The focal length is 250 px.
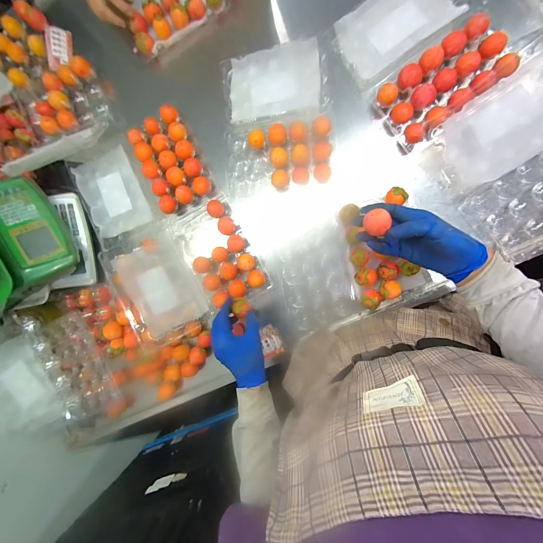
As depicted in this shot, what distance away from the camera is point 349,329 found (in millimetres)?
463

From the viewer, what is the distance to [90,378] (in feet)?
1.957

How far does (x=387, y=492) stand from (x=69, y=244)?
0.673m

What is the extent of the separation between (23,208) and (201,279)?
1.275 ft

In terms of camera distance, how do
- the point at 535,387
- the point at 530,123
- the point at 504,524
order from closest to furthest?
the point at 504,524 → the point at 535,387 → the point at 530,123

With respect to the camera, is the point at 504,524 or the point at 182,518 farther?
the point at 182,518

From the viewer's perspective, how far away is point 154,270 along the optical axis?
1.877 ft

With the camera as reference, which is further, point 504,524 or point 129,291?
point 129,291

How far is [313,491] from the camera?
209mm

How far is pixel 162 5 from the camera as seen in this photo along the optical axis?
54.0 centimetres

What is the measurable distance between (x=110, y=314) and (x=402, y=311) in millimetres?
645

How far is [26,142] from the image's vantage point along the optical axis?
623 mm

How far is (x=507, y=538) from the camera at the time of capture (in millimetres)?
141

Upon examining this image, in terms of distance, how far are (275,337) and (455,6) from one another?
0.704 m

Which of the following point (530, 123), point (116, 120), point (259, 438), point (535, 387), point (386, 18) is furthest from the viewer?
point (116, 120)

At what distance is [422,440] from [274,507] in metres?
0.142

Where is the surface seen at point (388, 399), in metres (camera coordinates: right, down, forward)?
(0.108, 0.118, 0.235)

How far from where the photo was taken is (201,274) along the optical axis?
56.8 centimetres

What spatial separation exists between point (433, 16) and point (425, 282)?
0.488 meters

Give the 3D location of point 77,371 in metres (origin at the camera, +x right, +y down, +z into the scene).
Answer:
(-0.464, 0.238, 0.606)

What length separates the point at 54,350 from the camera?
59.1 cm

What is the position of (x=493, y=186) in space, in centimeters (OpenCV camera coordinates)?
(41.1, -15.7, 47.0)
